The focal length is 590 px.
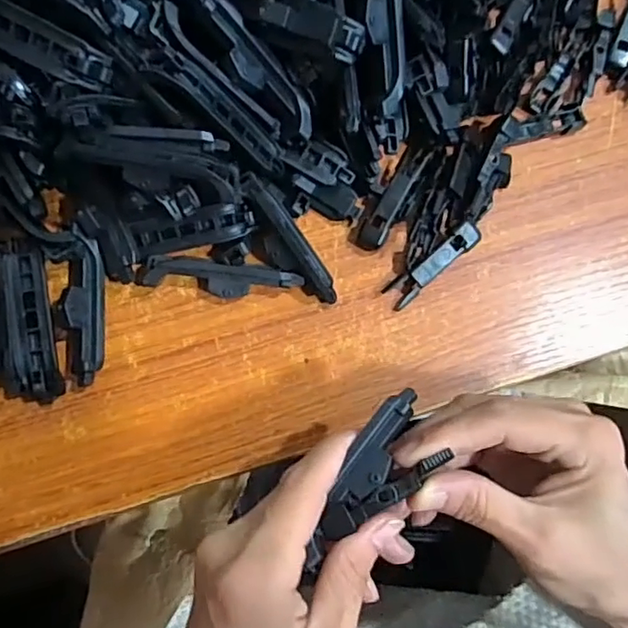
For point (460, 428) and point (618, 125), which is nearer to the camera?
point (460, 428)

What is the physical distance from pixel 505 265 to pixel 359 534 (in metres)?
0.158

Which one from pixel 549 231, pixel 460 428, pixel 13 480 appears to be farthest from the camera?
pixel 549 231

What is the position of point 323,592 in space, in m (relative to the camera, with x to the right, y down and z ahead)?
(0.003, 0.096, 0.204)

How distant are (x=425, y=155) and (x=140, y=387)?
0.183m

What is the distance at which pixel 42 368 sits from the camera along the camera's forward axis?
267mm

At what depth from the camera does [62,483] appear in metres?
0.269

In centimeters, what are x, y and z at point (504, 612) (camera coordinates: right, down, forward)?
(10.0, 15.6, 30.9)

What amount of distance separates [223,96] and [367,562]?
0.649 ft

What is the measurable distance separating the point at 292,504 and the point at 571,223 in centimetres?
20.8

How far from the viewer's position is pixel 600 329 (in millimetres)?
298

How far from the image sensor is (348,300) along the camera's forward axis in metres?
0.294

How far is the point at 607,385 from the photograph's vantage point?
32.5cm

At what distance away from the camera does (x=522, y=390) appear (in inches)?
13.37

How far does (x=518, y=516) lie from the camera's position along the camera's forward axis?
0.717 ft

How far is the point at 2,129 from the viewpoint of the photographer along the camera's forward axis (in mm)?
259

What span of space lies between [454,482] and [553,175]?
0.588 feet

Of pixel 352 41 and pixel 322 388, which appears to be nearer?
pixel 352 41

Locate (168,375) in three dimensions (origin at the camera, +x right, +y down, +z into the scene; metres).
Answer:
(-0.070, 0.029, 0.281)

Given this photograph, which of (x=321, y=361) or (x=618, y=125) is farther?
(x=618, y=125)

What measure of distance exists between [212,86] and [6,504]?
0.207 metres

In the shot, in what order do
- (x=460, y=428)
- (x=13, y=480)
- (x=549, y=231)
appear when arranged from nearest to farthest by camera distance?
(x=460, y=428) → (x=13, y=480) → (x=549, y=231)

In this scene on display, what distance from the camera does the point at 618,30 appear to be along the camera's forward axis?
321mm
